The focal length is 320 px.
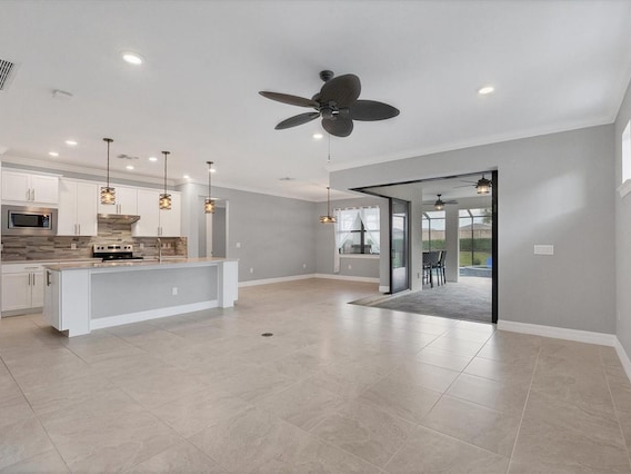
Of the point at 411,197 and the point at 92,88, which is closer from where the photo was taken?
the point at 92,88

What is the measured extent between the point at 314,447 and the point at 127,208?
6.47m

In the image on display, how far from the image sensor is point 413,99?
3.38 m

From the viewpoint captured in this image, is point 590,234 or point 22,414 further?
point 590,234

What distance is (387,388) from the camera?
8.77 ft

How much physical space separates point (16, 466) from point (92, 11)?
2.77 metres

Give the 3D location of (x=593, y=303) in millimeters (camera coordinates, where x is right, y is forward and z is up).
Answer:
(3372, 3836, -800)

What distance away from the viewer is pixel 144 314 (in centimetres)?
504

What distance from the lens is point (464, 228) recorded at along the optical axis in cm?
1232

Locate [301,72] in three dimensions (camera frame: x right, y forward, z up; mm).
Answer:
(-122, 2843, 1461)

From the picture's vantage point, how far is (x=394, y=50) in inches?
99.1

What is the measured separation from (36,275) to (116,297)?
6.64 feet

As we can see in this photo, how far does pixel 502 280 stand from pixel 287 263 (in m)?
6.53

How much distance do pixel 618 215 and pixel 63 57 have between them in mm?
5625

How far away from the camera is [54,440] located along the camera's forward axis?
200cm

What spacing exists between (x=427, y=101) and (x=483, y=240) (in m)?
10.2

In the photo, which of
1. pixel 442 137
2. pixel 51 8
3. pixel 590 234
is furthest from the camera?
pixel 442 137

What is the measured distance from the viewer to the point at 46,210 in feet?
18.9

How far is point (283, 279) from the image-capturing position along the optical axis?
385 inches

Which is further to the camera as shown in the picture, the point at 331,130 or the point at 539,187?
the point at 539,187

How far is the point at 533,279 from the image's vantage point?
13.9 ft

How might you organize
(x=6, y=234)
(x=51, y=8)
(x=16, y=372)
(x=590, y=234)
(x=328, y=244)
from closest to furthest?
(x=51, y=8) < (x=16, y=372) < (x=590, y=234) < (x=6, y=234) < (x=328, y=244)

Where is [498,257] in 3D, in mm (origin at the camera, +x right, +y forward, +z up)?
(2597, 4508, -291)
